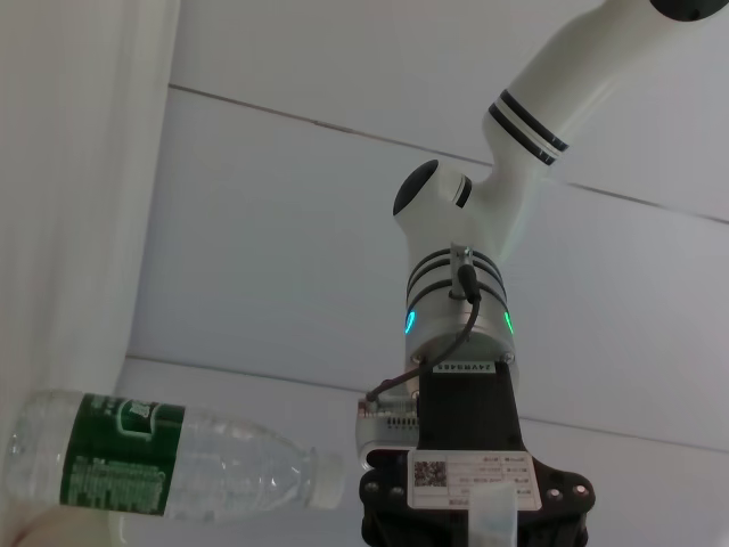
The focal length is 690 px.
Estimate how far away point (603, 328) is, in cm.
96.0
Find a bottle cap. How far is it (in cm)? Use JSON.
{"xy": [327, 489], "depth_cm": 39.2}
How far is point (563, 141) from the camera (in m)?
0.47
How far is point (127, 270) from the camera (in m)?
0.72
